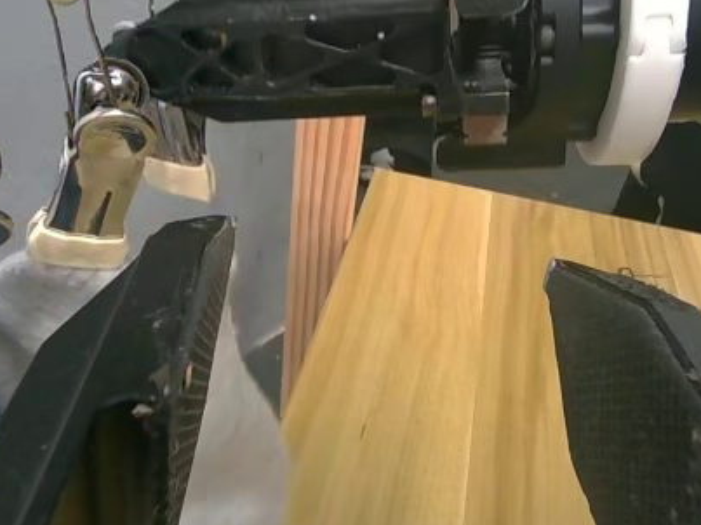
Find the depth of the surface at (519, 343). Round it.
Somewhere near 17 inches.

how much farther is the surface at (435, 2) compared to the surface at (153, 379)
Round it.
The surface at (435, 2) is farther by 2 inches.

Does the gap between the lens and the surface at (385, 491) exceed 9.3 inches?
Yes

